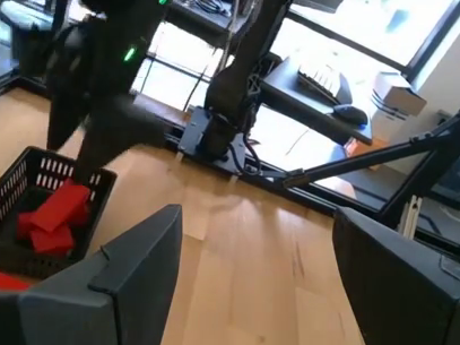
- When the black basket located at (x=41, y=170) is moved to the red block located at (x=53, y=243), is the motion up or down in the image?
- Down.
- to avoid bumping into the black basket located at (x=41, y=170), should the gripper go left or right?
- Right.
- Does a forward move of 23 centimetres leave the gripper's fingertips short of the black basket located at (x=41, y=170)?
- Yes.
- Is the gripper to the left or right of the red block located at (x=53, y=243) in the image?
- Right.
